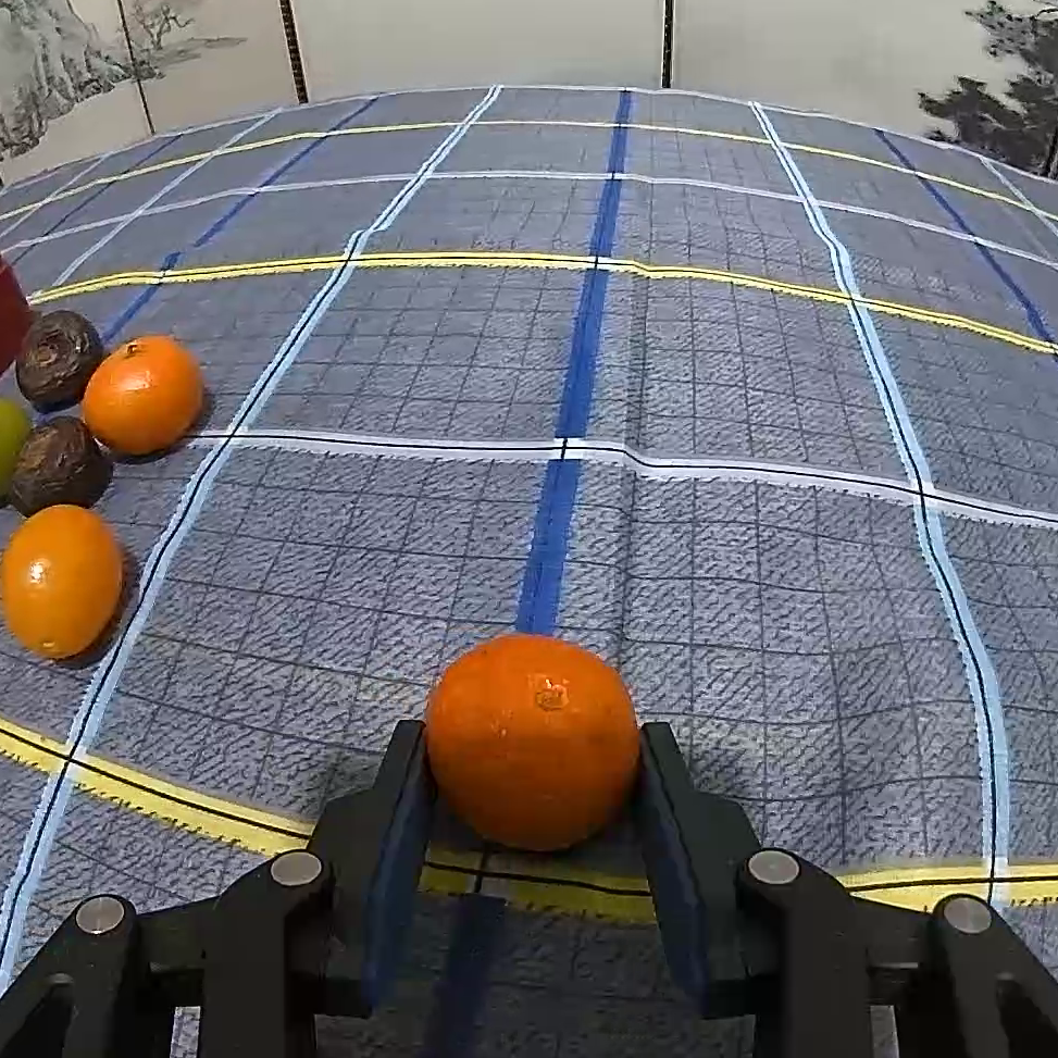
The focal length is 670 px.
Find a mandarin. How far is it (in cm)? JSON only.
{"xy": [533, 741], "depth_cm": 10.1}
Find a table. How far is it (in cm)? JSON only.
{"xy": [754, 539], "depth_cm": 15.8}
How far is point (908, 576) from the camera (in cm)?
15.0
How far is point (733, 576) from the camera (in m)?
0.152
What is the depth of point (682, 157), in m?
0.325
